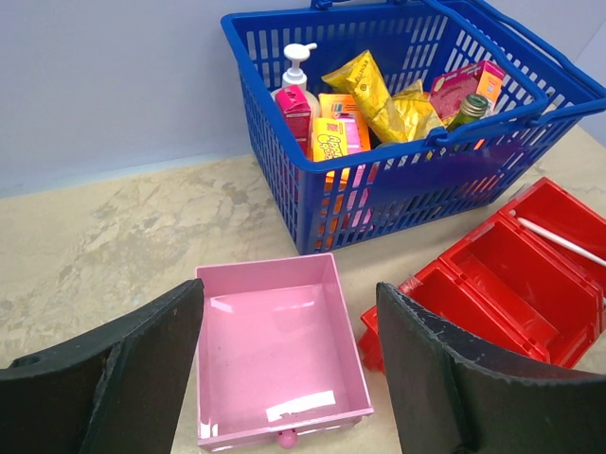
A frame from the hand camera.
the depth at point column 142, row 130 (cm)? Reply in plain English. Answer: Maybe 53.1 centimeters.
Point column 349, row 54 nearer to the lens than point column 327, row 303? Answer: no
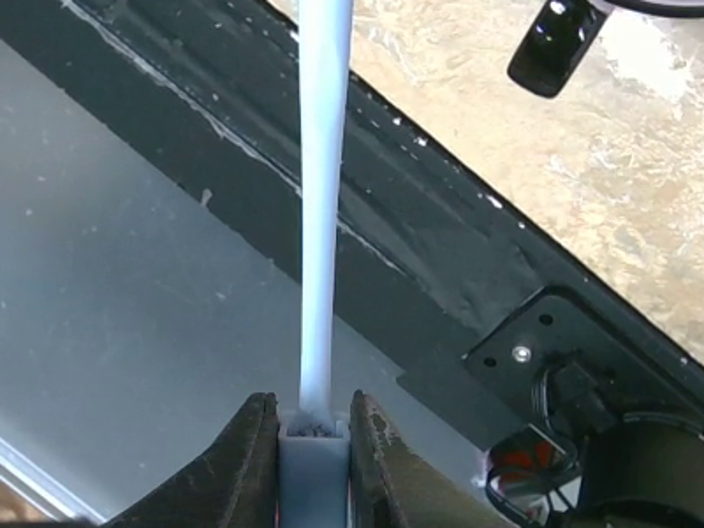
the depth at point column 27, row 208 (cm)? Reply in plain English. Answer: Maybe 43.3 centimeters.
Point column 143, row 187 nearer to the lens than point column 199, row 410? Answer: yes
